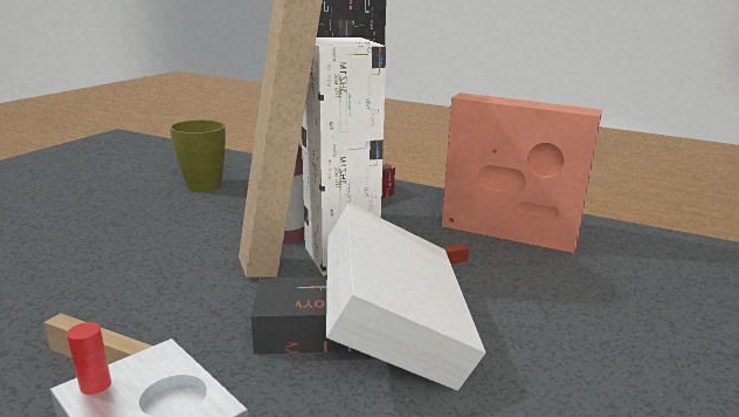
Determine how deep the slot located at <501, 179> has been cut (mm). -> 5 mm
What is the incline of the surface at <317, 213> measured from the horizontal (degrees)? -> 90°
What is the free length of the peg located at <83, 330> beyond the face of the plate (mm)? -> 35 mm
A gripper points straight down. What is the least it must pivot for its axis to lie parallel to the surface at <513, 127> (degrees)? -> 0°
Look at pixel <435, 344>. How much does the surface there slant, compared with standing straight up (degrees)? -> 0°
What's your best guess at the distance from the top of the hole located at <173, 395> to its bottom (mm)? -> 7 mm
